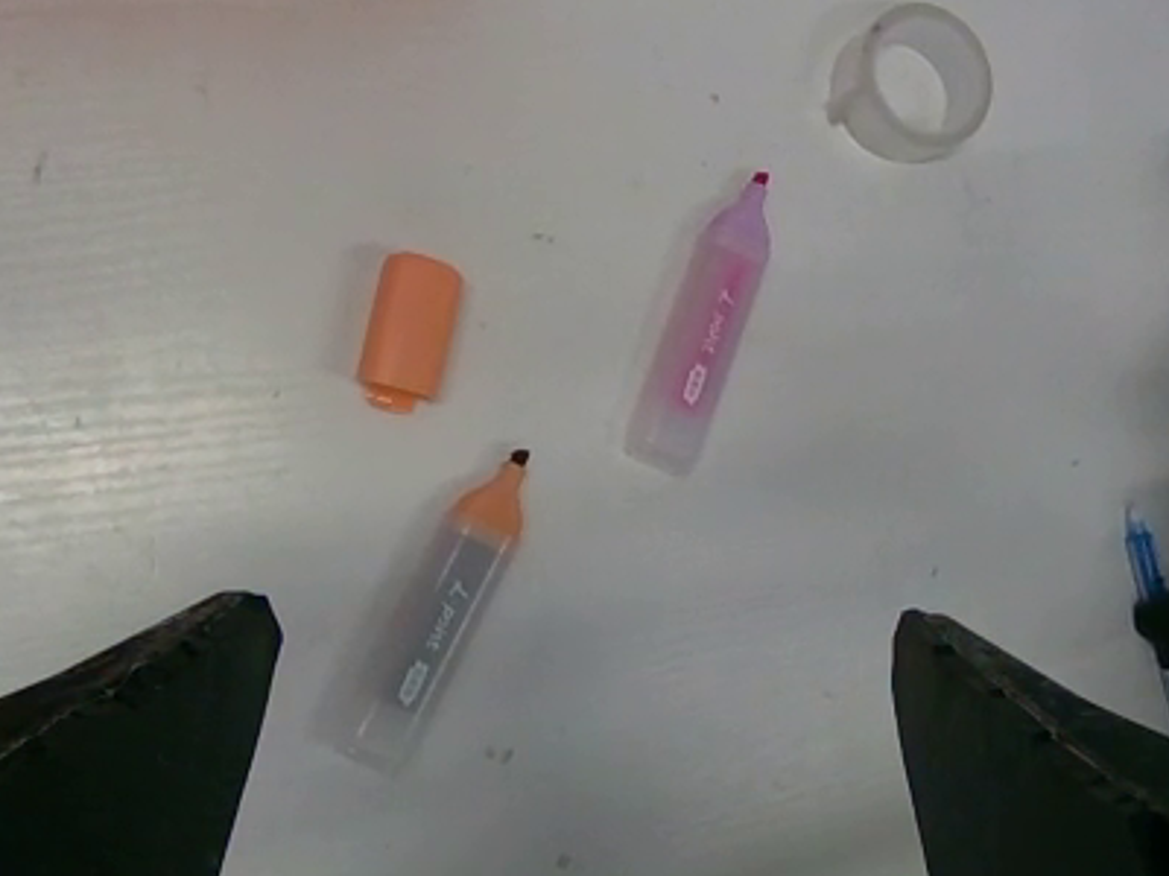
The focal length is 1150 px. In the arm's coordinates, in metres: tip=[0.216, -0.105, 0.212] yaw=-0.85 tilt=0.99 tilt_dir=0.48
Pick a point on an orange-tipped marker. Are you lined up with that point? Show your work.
Orange-tipped marker: at (451, 591)
Where the gripper would land if lowered straight down: (372, 593)
Error right in the picture ≈ 0.022 m
Error up in the picture ≈ 0.001 m
Picture right, in the arm's axes = (cos(yaw), sin(yaw)) = (cos(-0.85), sin(-0.85)) = (0.660, -0.751)
Picture up, in the arm's axes = (-sin(yaw), cos(yaw)) = (0.751, 0.660)
Move = error right × picture right + error up × picture up = 0.022 × (0.660, -0.751) + 0.001 × (0.751, 0.660) = (0.015, -0.016) m
Goal = tip + move = (0.216, -0.105) + (0.015, -0.016) = (0.231, -0.121) m
Distance to move = √(0.015² + (-0.016)²) = 0.022 m
Lined up (within 0.02 m)? 0.022 ≥ 0.02, so no
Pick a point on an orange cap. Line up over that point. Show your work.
Orange cap: at (419, 290)
Where the gripper would land if lowered straight down: (372, 593)
Error right in the picture ≈ 0.009 m
Error up in the picture ≈ 0.086 m
Picture right, in the arm's axes = (cos(yaw), sin(yaw)) = (cos(-0.85), sin(-0.85)) = (0.660, -0.751)
Picture up, in the arm's axes = (-sin(yaw), cos(yaw)) = (0.751, 0.660)
Move = error right × picture right + error up × picture up = 0.009 × (0.660, -0.751) + 0.086 × (0.751, 0.660) = (0.071, 0.050) m
Goal = tip + move = (0.216, -0.105) + (0.071, 0.050) = (0.287, -0.055) m
Distance to move = √(0.071² + 0.050²) = 0.087 m
Already lined up (within 0.02 m)? 0.087 ≥ 0.02, so no
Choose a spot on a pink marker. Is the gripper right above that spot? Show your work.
Pink marker: at (711, 313)
Where the gripper would land if lowered straight down: (372, 593)
Error right in the picture ≈ 0.101 m
Error up in the picture ≈ 0.088 m
Picture right, in the arm's axes = (cos(yaw), sin(yaw)) = (cos(-0.85), sin(-0.85)) = (0.660, -0.751)
Picture up, in the arm's axes = (-sin(yaw), cos(yaw)) = (0.751, 0.660)
Move = error right × picture right + error up × picture up = 0.101 × (0.660, -0.751) + 0.088 × (0.751, 0.660) = (0.133, -0.018) m
Goal = tip + move = (0.216, -0.105) + (0.133, -0.018) = (0.349, -0.123) m
Distance to move = √(0.133² + (-0.018)²) = 0.134 m
Lined up (within 0.02 m)? 0.134 ≥ 0.02, so no
